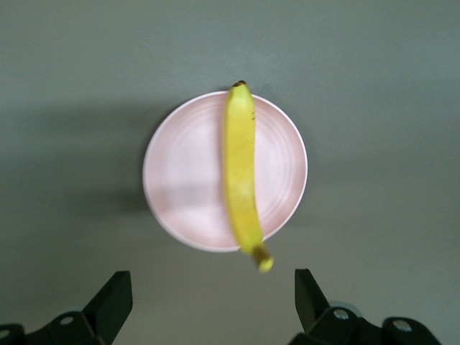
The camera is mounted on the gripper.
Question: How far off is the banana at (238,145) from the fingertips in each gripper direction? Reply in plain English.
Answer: Go 2.1 centimeters right, 7.3 centimeters up and 17.3 centimeters forward.

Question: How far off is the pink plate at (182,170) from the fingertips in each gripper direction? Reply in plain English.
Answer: Go 4.6 centimeters left, 4.3 centimeters up and 17.7 centimeters forward.

